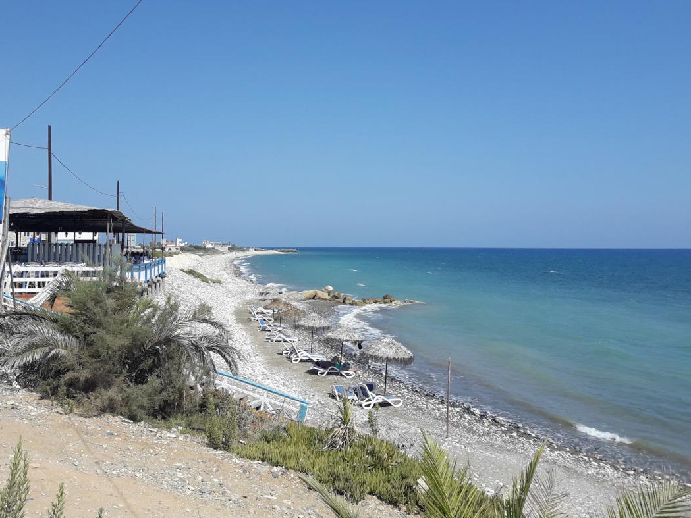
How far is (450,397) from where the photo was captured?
15884 millimetres

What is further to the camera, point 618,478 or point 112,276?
point 618,478

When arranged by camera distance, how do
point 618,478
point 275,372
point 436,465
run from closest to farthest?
point 436,465 → point 618,478 → point 275,372

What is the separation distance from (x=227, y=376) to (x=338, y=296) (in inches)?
1242

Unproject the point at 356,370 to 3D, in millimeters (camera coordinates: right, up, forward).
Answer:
(380, -3958, 18370)

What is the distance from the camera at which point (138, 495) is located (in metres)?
4.99

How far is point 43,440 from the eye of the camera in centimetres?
589

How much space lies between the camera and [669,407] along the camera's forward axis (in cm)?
1583

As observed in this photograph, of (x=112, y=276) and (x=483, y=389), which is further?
(x=483, y=389)

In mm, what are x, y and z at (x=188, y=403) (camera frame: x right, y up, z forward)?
(-2526, -2335, 8224)

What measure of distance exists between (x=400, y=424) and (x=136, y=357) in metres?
7.32

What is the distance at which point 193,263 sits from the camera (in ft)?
229

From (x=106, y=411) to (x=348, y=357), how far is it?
14.3 m

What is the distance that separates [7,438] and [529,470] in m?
5.57

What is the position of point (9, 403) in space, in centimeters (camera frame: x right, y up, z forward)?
(-457, -197, 682)

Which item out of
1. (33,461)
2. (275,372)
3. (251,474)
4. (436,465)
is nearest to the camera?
(436,465)

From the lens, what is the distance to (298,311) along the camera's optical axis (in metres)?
29.6

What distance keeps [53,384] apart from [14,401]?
571 mm

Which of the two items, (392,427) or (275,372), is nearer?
(392,427)

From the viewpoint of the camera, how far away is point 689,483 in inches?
430

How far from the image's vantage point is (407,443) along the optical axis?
34.7 feet

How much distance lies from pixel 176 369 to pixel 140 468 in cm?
244

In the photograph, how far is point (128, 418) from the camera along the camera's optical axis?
7.36 m
